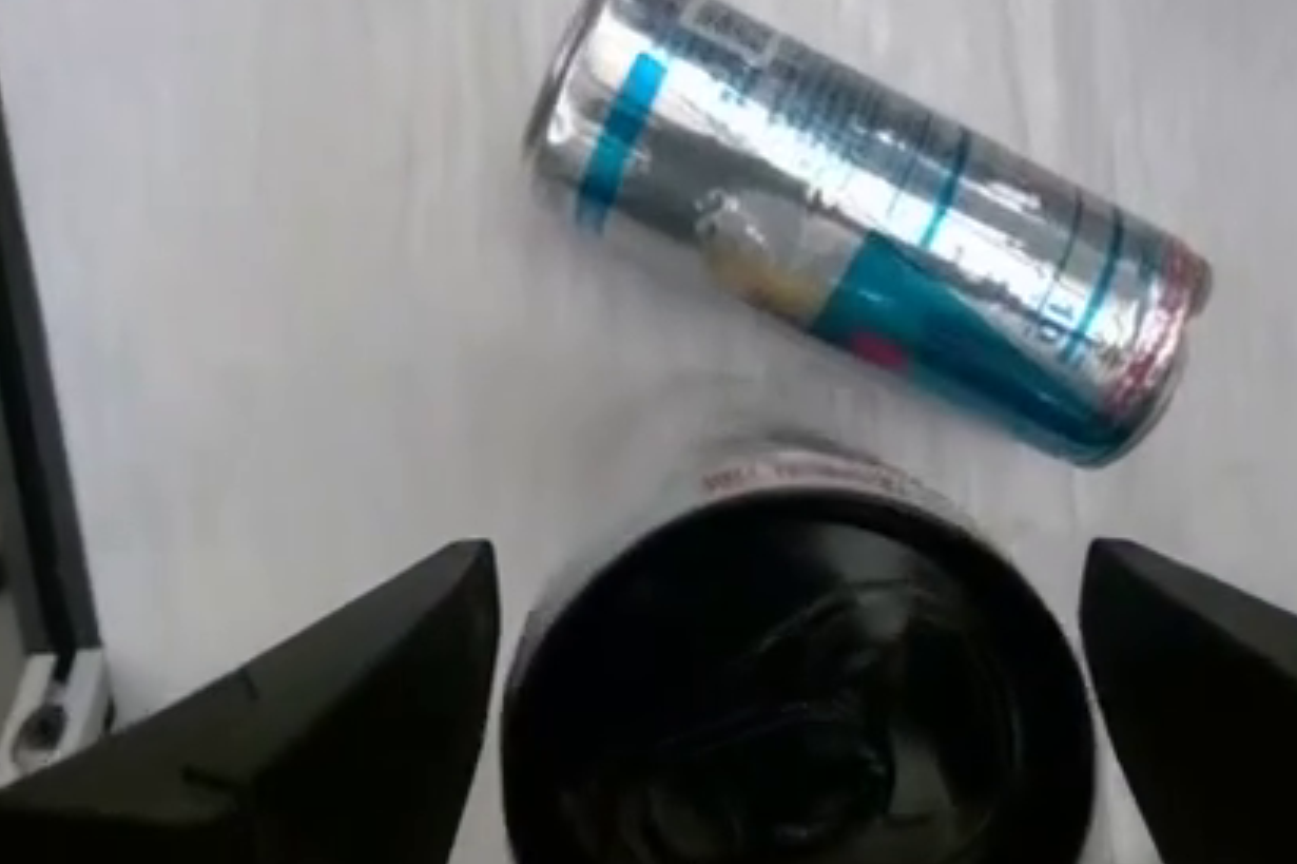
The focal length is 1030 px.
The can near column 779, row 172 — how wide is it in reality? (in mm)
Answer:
48 mm
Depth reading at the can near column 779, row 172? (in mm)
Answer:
194 mm
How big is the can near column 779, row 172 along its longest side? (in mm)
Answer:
133 mm
